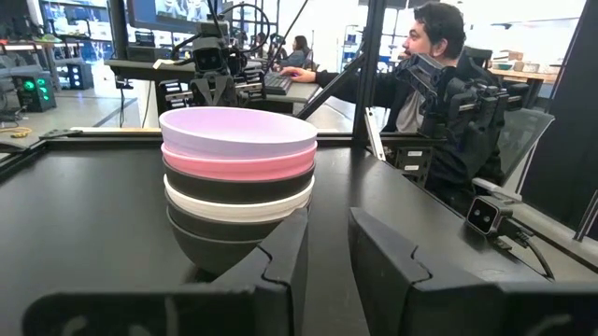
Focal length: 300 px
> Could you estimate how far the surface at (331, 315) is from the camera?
0.287 m
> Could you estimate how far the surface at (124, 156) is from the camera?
0.626 m
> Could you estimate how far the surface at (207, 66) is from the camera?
0.533 m
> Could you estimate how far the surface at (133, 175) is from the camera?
0.543 m
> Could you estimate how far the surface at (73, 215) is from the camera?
0.413 m
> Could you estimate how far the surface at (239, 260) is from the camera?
0.276 m
